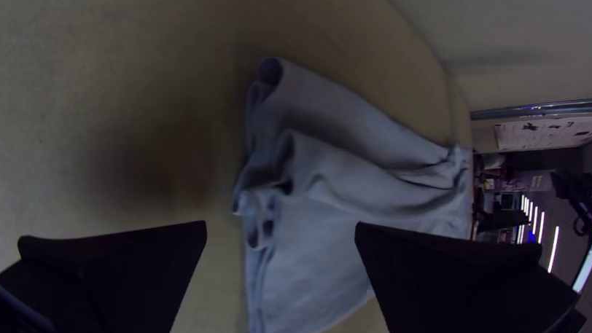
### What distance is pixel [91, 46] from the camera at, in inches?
3.3 in.

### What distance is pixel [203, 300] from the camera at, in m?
0.127 m.

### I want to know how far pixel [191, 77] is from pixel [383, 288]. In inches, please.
5.5 in.

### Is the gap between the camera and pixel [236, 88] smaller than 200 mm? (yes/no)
Yes.

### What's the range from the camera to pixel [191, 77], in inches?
4.9 in.

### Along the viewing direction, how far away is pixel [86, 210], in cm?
8.7 cm.

